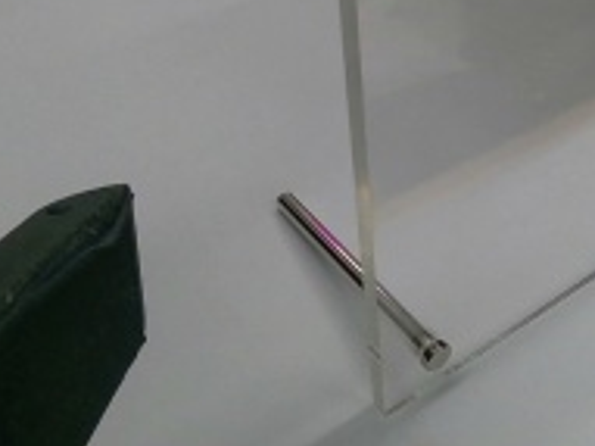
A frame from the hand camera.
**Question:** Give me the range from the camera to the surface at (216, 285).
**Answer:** 7.3 in.

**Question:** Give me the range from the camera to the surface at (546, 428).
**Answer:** 6.3 in.

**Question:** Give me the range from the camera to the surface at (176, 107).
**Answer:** 9.0 in.

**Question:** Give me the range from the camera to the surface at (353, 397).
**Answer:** 6.5 in.

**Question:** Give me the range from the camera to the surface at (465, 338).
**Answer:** 6.8 in.

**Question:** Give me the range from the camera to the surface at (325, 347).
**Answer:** 6.8 in.

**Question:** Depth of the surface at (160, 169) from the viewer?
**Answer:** 8.3 in.

